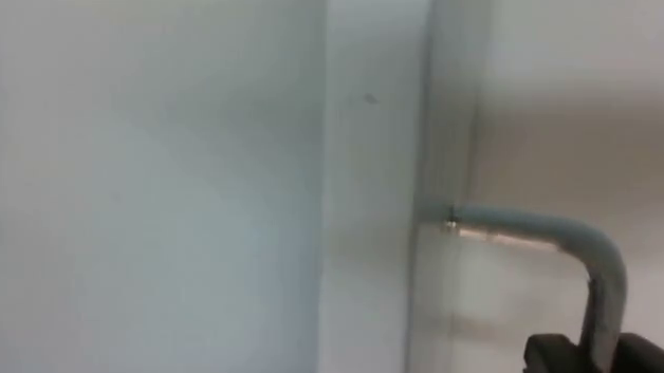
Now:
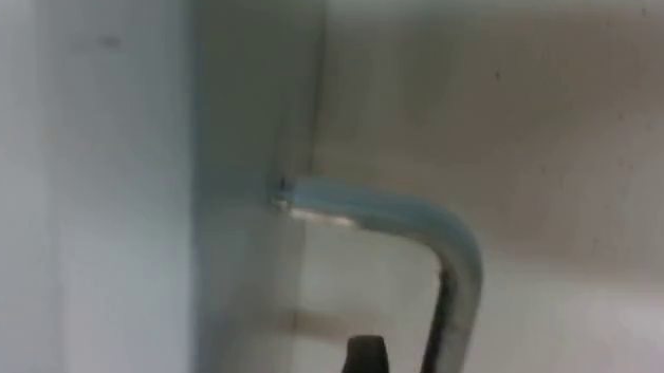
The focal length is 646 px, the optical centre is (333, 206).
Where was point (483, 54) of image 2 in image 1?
out of view
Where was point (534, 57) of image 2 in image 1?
out of view
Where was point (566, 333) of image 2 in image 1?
out of view
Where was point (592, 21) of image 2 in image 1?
out of view
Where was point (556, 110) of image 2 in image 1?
out of view
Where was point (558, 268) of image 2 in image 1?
out of view
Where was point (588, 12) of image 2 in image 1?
out of view
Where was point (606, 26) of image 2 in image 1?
out of view
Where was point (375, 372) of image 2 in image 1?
on the gripper
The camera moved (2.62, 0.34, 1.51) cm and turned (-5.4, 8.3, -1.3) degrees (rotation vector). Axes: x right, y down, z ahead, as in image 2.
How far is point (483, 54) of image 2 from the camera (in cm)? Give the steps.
In image 1: out of view, so can't triangulate
Depth ≈ 11.0 cm
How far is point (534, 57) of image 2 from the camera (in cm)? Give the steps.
In image 1: out of view, so can't triangulate
Depth ≈ 10.9 cm
